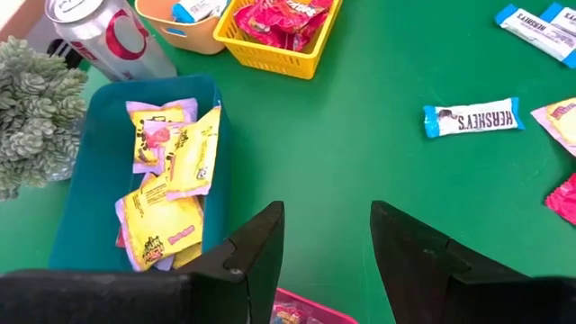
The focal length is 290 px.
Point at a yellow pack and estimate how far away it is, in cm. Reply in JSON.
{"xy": [160, 221], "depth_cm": 26.5}
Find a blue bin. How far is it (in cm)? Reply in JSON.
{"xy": [85, 250], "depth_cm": 25.3}
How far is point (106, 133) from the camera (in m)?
0.291
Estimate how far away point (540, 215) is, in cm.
25.7
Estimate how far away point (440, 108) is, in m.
0.290
